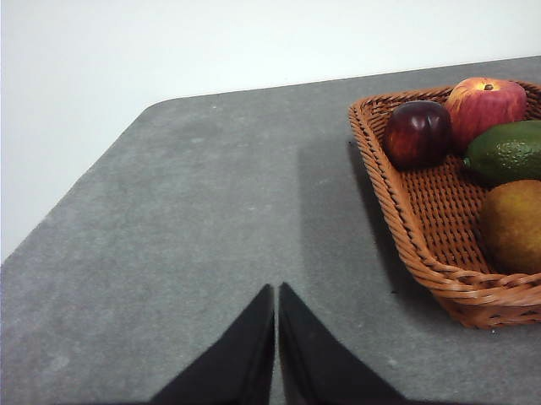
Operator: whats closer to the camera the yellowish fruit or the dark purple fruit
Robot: the yellowish fruit
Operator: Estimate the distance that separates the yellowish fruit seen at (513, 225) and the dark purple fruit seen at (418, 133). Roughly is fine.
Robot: around 13 cm
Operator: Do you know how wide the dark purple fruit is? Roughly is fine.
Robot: around 6 cm
